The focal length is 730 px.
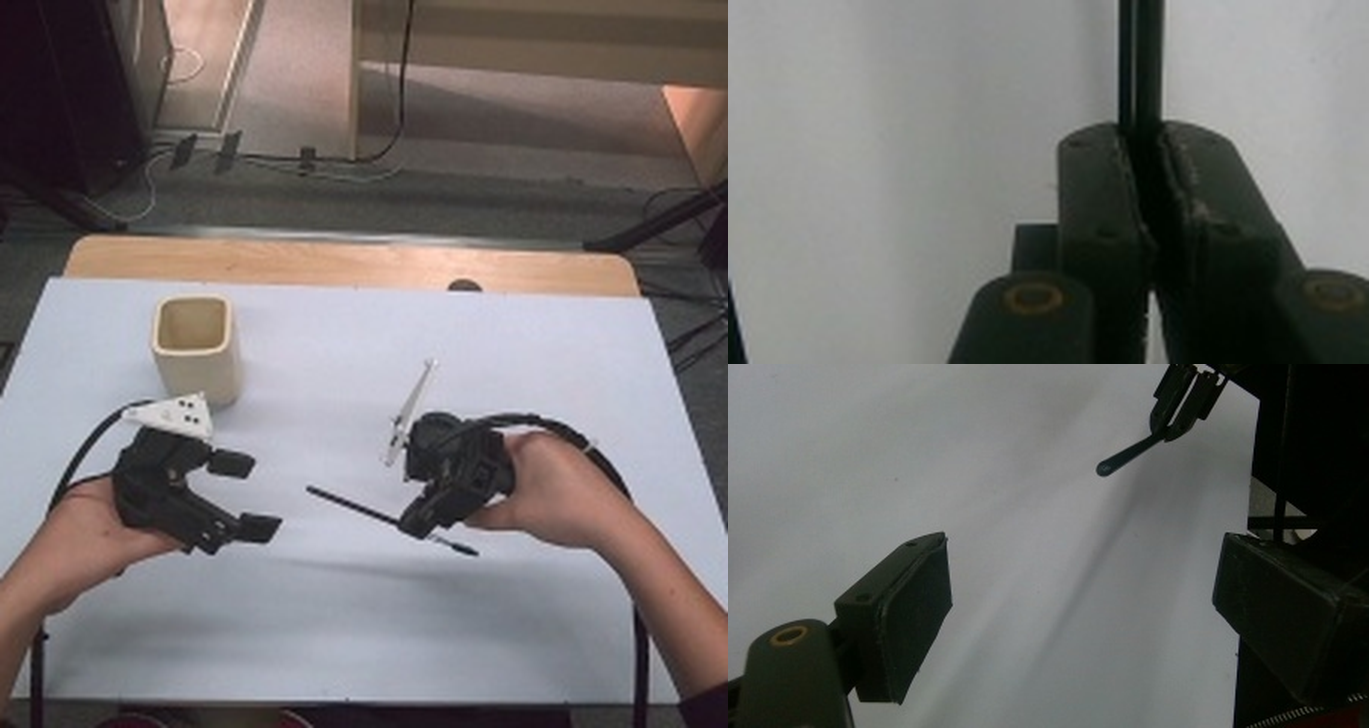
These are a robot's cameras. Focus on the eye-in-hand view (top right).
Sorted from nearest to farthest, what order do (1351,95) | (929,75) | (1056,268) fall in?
(1056,268), (1351,95), (929,75)

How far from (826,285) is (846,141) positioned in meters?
0.040

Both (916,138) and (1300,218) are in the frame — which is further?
(916,138)

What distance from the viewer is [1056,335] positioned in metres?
0.069

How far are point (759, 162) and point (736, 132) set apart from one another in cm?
1.1

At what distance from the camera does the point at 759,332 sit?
0.692ft

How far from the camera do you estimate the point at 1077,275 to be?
3.13 inches

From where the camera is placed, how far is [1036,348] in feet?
0.222

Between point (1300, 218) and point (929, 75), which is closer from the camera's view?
point (1300, 218)

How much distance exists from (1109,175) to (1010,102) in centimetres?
10.2

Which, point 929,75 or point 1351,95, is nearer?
point 1351,95

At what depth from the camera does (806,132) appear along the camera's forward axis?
20.5 centimetres

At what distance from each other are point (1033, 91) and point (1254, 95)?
0.181 ft

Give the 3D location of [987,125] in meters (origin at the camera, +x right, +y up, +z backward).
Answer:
(-0.016, 0.015, -0.191)

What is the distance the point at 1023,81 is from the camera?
189 mm

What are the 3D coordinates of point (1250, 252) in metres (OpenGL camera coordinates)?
(0.022, -0.008, -0.076)

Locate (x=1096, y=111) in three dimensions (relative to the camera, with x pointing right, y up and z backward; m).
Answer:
(0.013, 0.018, -0.184)

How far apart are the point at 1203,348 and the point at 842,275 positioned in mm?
145

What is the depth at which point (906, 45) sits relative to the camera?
0.645 ft

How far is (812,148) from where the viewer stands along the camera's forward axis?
20.5 cm

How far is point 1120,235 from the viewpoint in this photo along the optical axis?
0.080 meters

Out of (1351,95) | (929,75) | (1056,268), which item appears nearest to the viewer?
(1056,268)
